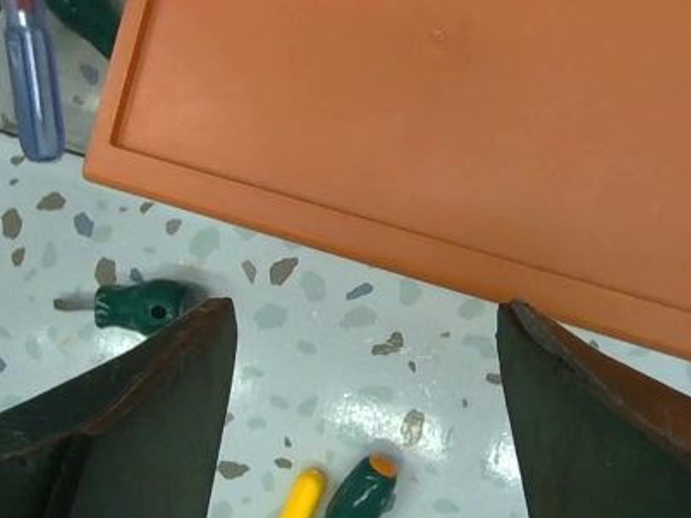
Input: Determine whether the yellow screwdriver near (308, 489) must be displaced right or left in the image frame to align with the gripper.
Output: right
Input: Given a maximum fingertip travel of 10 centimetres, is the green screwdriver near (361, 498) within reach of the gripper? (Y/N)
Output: N
